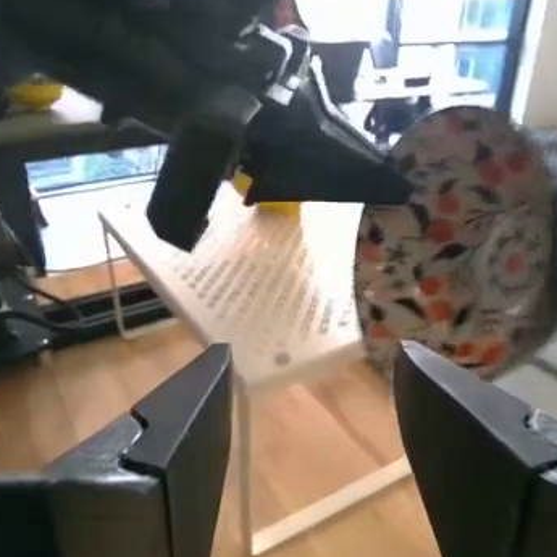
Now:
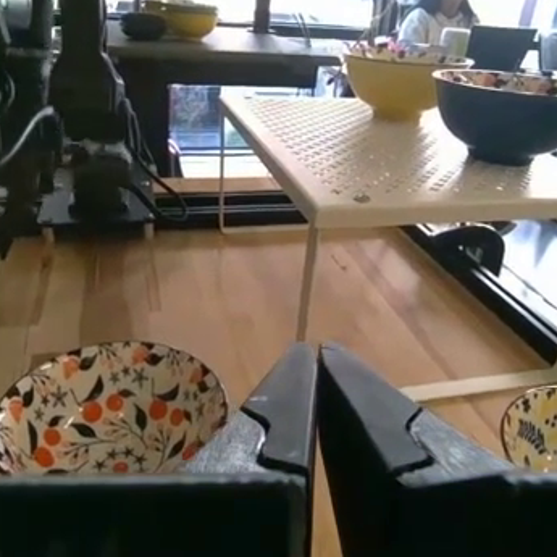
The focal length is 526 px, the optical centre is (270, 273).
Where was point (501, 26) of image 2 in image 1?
[335, 41]
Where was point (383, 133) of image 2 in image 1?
[269, 237]
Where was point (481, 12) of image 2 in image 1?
[313, 22]
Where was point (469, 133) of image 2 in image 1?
hidden
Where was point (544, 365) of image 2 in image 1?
hidden
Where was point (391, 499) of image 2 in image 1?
on the gripper
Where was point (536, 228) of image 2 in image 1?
hidden
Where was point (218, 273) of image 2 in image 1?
[132, 393]
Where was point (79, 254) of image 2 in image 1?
out of view
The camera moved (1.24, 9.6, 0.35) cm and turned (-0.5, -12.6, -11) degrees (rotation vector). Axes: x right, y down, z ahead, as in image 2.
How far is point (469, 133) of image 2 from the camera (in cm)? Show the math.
Match in image 1: hidden, so can't triangulate
Depth ≈ 37.0 cm
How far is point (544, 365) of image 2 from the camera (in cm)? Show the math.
Match in image 1: hidden, so can't triangulate
Depth ≈ 42.9 cm
